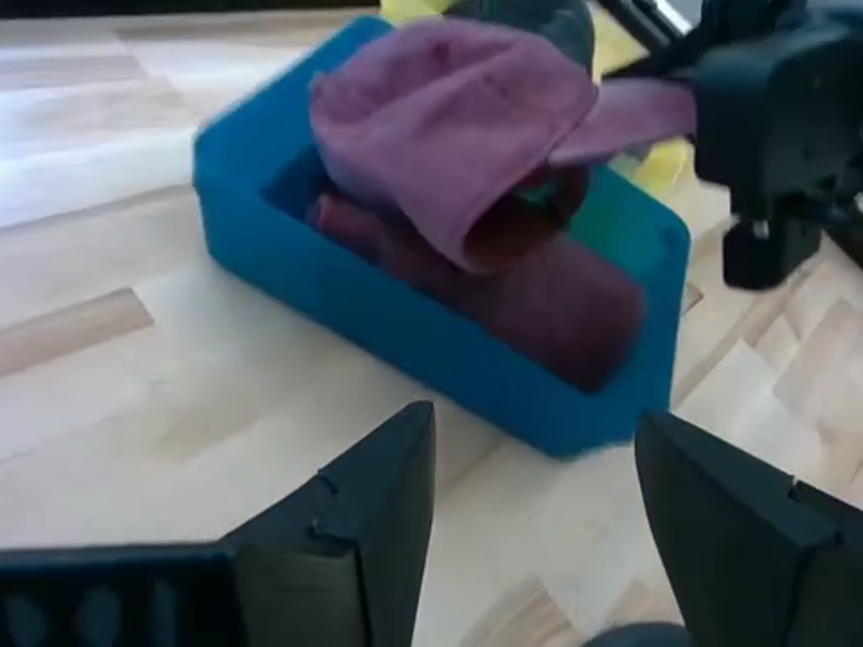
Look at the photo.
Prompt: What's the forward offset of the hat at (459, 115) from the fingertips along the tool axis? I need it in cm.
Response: 13.8 centimetres.

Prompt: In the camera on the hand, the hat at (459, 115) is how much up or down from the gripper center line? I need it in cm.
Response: Up 5.6 centimetres.

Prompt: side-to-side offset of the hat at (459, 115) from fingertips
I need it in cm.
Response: Left 2.2 centimetres.

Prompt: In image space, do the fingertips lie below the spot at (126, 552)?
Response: No.

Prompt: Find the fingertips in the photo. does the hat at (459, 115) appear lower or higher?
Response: Higher.

